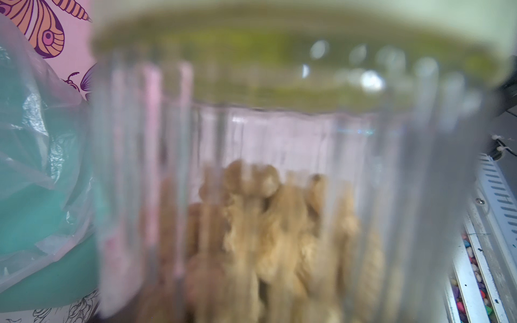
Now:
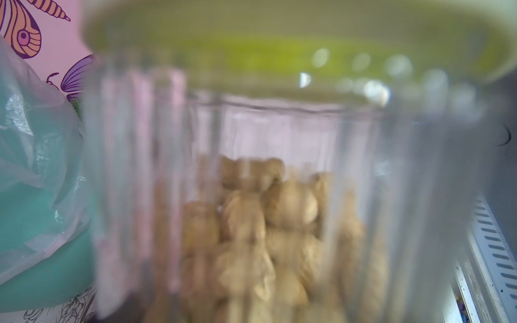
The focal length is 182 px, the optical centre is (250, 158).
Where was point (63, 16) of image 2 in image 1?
[86, 17]
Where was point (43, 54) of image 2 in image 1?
[65, 54]
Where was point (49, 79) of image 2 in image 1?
[70, 78]
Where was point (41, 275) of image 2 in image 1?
[50, 276]
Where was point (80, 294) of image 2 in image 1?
[88, 295]
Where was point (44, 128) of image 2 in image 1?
[59, 128]
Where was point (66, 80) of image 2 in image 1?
[86, 79]
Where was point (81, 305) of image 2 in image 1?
[88, 307]
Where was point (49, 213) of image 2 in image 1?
[60, 214]
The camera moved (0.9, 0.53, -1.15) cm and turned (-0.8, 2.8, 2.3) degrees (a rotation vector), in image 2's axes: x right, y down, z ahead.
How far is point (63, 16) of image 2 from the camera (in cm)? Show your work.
In image 1: (86, 17)
Lens distortion: small, but non-square pixels can throw off triangulation
Depth by eye: about 42.9 cm
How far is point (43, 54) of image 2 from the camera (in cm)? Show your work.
In image 1: (65, 54)
Lens distortion: small, but non-square pixels can throw off triangulation
Depth by eye: about 40.5 cm
